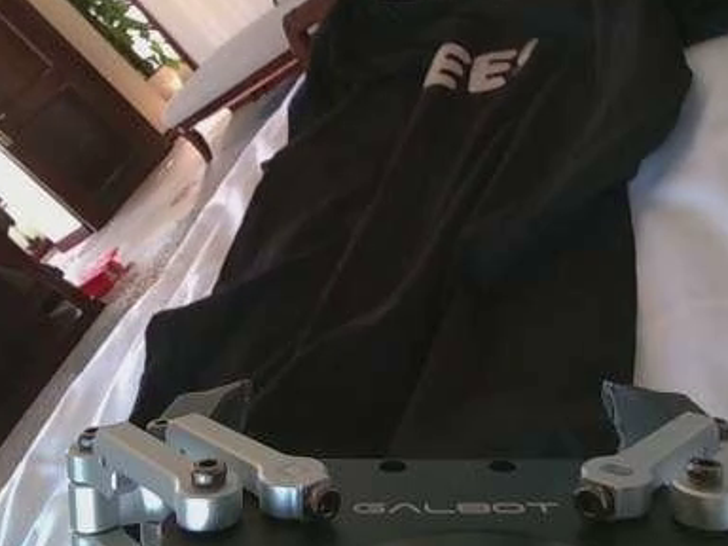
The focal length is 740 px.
Please determine whether the point at (154, 378) is closer to the camera than the point at (721, 122). Return a boolean.
false

the point at (308, 277) vs the point at (158, 14), which is further away
point at (158, 14)

Would you say the point at (484, 393) or the shirt at (459, 184) is farther from the camera?
shirt at (459, 184)

need distance the shirt at (459, 184) to the point at (546, 228)
(Unit: cm)
11.3

distance from camera to the point at (546, 228) in cm?
38.3

What is the depth value of the point at (575, 319) in cm?
33.5

The point at (575, 319) is how far from the point at (308, 277) in cm?
22.9

